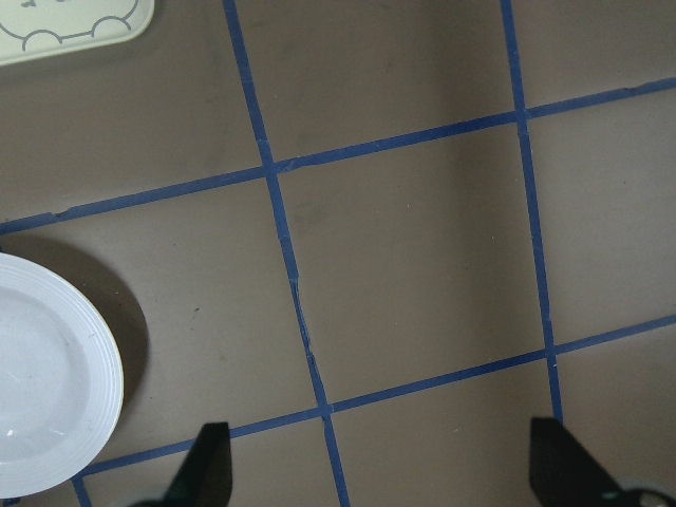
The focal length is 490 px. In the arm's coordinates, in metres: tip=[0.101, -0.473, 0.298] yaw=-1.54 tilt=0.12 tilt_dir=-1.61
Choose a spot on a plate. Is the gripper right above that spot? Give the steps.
Plate: pixel (59, 356)
Going straight down, the gripper lands at: (316, 277)
Offset right in the image ≈ -0.232 m
Offset up in the image ≈ -0.062 m
Image right, in the arm's axes = (cos(yaw), sin(yaw)) = (cos(-1.54), sin(-1.54)) = (0.031, -1.000)
Image up, in the arm's axes = (-sin(yaw), cos(yaw)) = (1.000, 0.031)
Move = offset right × image right + offset up × image up = -0.232 × (0.031, -1.000) + (-0.062) × (1.000, 0.031) = (-0.069, 0.230) m
Target = tip + move = (0.101, -0.473) + (-0.069, 0.230) = (0.032, -0.243) m
Length of the move = √((-0.069)² + 0.230²) = 0.240 m
Lined up (within 0.02 m)? 0.240 ≥ 0.02, so no
